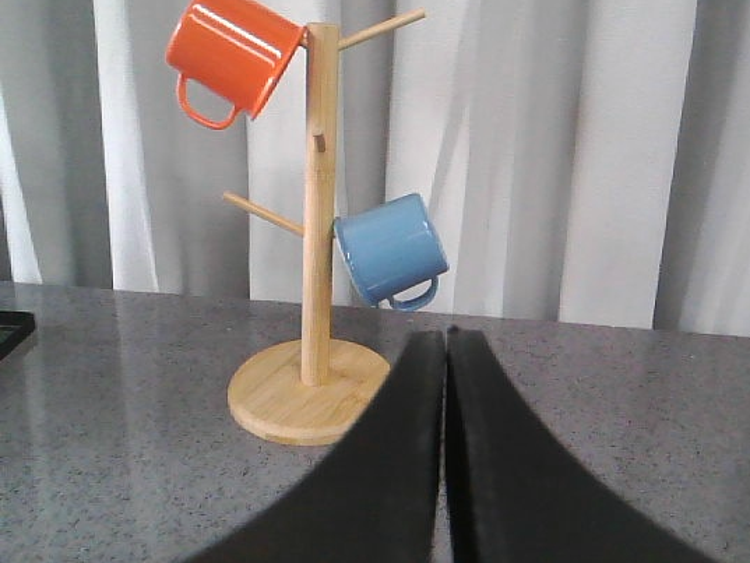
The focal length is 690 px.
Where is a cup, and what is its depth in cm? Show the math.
Location: (231, 45)
Edges: (173, 32), (273, 87)
Size in pixels = √((273 − 173)² + (87 − 32)²) = 114 px
Actual size ≈ 6.8 cm
Depth = focal length × actual size / size in pixels = 690 × 6.8 / 114 = 41.2 cm
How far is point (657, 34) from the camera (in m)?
0.591
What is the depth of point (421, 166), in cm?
64.2
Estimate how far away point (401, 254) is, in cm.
49.6
